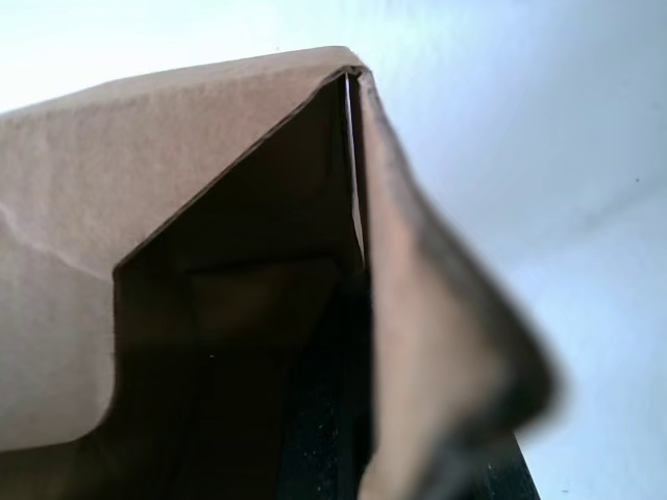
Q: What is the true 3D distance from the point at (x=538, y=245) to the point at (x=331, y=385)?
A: 14.8 centimetres
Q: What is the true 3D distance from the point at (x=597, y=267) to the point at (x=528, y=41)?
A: 10.1 centimetres
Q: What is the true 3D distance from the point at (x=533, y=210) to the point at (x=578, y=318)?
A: 5.2 centimetres
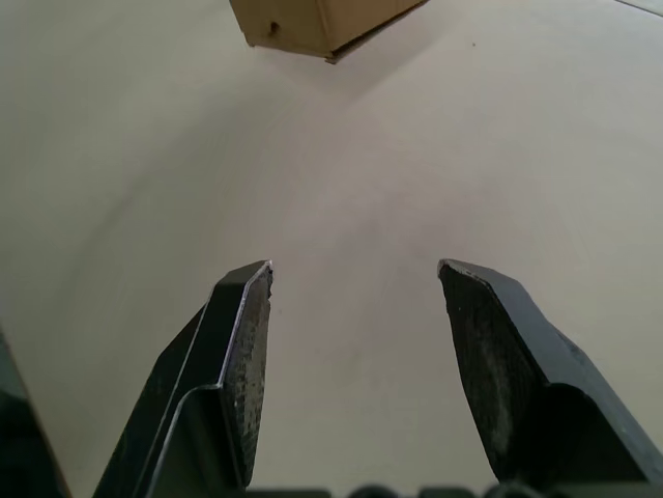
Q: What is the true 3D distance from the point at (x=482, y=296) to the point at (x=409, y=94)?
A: 18.3 centimetres
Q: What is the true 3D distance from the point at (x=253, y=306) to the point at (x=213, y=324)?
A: 1.0 centimetres
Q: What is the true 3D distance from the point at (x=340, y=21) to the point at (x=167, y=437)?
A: 26.1 centimetres
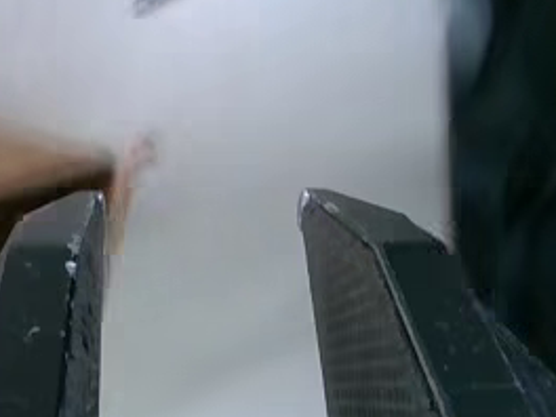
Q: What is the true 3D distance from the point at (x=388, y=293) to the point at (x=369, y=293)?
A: 0.5 centimetres
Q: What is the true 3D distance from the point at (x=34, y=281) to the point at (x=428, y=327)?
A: 3.3 centimetres
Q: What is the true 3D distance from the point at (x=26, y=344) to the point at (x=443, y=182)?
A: 23.7 centimetres
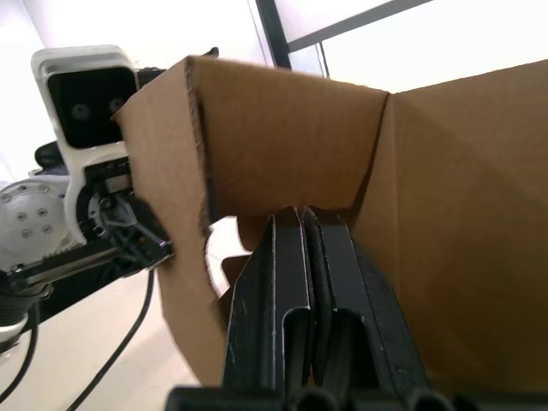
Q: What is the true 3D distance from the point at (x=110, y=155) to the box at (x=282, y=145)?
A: 12.8 centimetres
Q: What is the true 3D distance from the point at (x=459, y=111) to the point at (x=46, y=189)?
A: 23.6 centimetres
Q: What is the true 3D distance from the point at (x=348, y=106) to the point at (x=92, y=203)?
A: 15.1 centimetres
